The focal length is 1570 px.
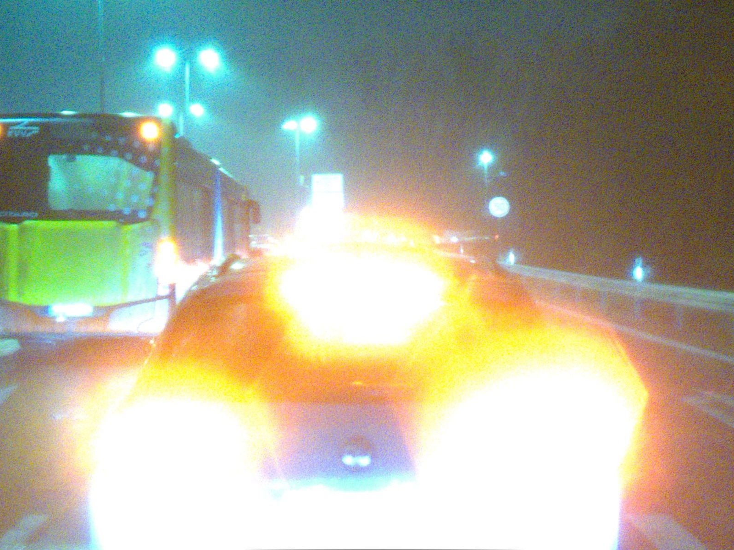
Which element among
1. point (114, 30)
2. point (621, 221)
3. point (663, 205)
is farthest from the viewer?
point (621, 221)

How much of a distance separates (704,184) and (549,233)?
27.5 meters

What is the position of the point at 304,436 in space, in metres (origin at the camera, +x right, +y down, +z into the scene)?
(-0.18, 0.48, 4.67)

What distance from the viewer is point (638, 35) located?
48607mm

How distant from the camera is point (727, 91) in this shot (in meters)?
36.4

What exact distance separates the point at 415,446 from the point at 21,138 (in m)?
14.8

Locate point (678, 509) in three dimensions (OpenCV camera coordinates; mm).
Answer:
(1817, 1359, 9160)

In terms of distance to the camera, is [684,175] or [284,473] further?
[684,175]

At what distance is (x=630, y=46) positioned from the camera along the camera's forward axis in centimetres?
4934

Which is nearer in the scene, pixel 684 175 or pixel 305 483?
pixel 305 483

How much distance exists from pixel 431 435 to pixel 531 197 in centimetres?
5633

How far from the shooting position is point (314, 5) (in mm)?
4726

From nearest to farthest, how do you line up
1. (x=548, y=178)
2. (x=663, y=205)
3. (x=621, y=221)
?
(x=663, y=205) → (x=621, y=221) → (x=548, y=178)

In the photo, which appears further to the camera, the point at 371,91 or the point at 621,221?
the point at 621,221

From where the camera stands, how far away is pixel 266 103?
4699 millimetres

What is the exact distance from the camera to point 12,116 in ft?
60.9

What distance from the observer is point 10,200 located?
18.7m

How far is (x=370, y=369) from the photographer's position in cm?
474

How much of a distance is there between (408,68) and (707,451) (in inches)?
299

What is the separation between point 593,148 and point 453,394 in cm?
6847

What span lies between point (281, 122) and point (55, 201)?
14.3 metres

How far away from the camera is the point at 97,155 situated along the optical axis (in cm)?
1867

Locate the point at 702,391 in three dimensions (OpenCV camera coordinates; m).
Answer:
(3.47, 1.19, 16.25)
